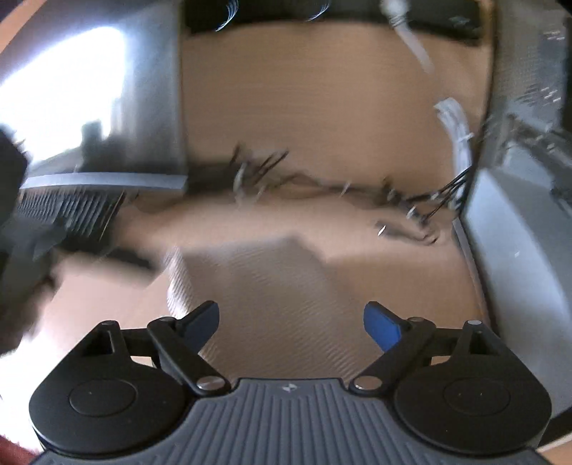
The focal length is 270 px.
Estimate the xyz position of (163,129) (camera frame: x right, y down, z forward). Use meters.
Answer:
(-0.147, -0.131, 0.267)

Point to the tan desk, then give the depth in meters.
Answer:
(321,107), 0.384 meters

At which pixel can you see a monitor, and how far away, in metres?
[89,107], 0.271 metres

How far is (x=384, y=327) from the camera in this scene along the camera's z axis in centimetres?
10.3

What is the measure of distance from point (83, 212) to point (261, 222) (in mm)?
314

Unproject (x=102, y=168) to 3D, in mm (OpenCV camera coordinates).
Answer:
(-286, -112, 323)

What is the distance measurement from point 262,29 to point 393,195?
0.347m

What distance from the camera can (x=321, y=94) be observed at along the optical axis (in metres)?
0.372

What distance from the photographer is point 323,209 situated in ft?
1.336

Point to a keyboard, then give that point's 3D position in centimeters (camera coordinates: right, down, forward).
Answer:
[72, 211], at (-39.3, -5.6, 36.3)

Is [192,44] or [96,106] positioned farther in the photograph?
[192,44]

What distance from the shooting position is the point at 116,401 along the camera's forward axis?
4.4 centimetres

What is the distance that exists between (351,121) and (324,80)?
0.079 metres

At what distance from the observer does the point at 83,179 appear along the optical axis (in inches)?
13.62

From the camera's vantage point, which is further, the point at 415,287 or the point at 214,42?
the point at 214,42

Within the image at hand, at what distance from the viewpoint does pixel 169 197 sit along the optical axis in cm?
45.7

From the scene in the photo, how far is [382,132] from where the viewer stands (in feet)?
1.254

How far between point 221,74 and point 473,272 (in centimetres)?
49.0

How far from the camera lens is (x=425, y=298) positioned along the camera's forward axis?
0.860 ft

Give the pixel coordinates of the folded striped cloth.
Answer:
[264, 293]
